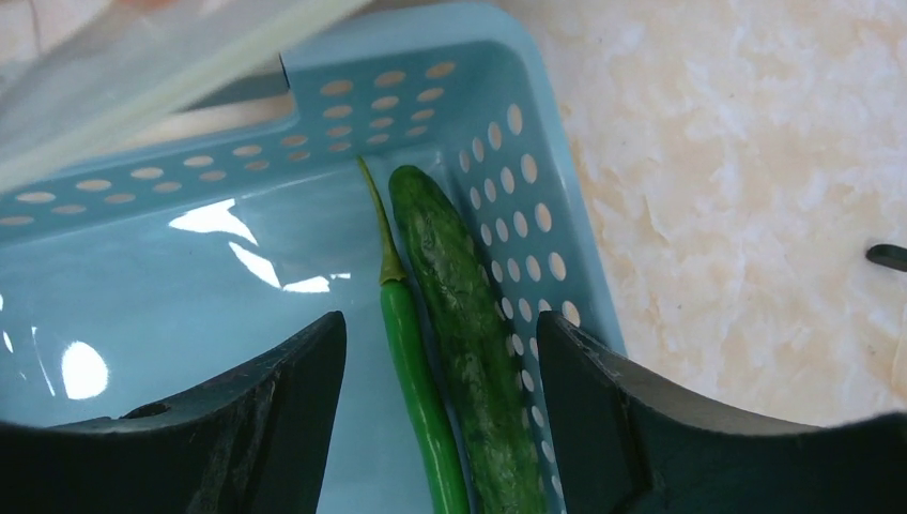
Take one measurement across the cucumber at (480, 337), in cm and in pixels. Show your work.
True size ≈ 2.6 cm
Opposite edges: (439, 350), (509, 329)
Size in pixels = √((509 - 439)² + (350 - 329)²) = 73 px
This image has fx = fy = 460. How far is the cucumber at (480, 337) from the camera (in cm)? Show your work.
Depth = focal length × true size / size in pixels = 460 × 2.6 / 73 = 16.4 cm
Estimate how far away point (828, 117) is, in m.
0.260
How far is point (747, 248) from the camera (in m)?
0.241
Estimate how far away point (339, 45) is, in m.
0.109
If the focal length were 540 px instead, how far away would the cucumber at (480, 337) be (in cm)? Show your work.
Depth = focal length × true size / size in pixels = 540 × 2.6 / 73 = 19.2 cm
